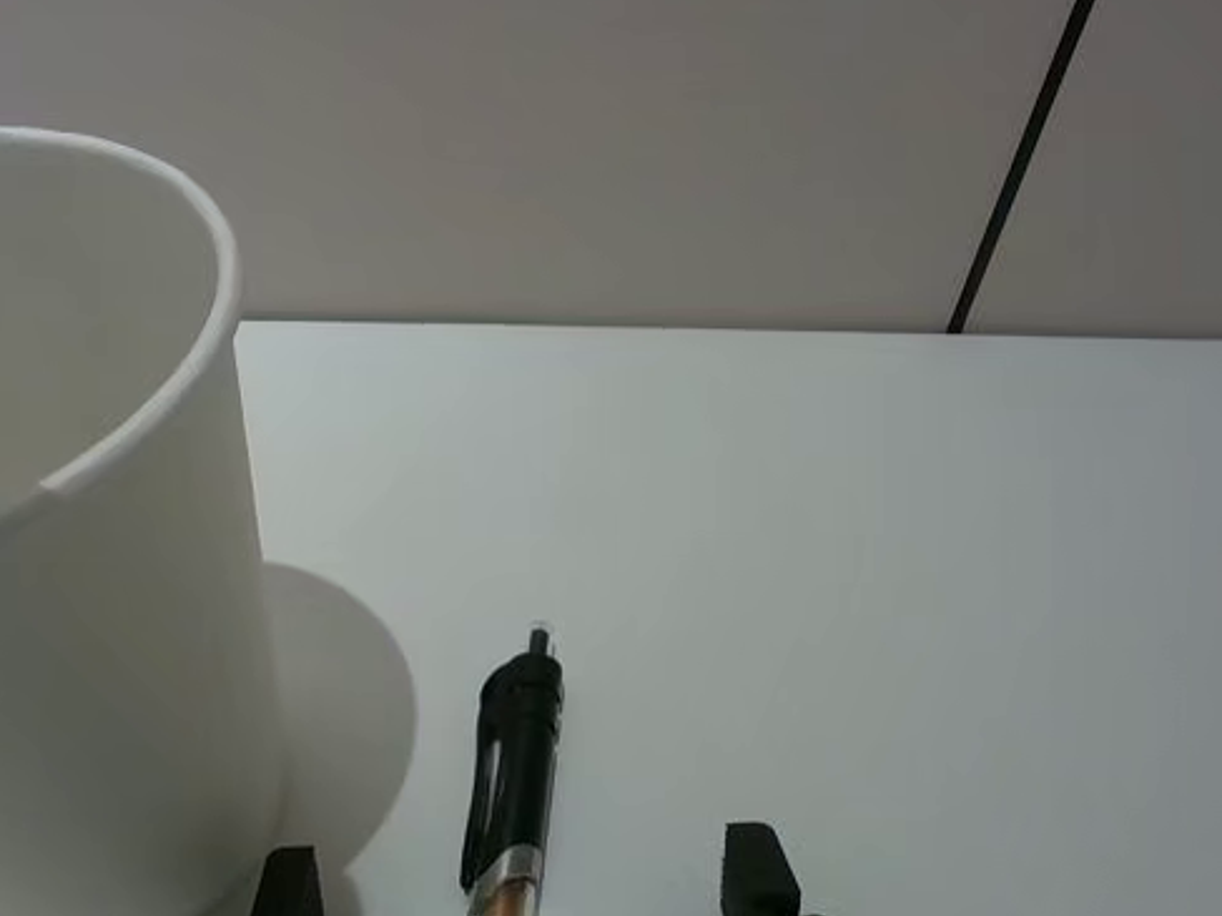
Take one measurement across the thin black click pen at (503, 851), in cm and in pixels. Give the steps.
Real size ≈ 1.5 cm
Edges: (462, 847), (542, 856)
Size in the image = √((542 - 462)² + (856 - 847)²) = 81 px
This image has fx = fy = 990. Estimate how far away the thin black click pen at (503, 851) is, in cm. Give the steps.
Depth = focal length × real size / size in the image = 990 × 1.5 / 81 = 18.3 cm
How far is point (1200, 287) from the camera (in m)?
0.29
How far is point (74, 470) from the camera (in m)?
0.09
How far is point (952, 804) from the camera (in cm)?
18.7
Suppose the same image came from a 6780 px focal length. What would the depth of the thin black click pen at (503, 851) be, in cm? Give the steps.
Depth = focal length × real size / size in the image = 6780 × 1.5 / 81 = 125.6 cm
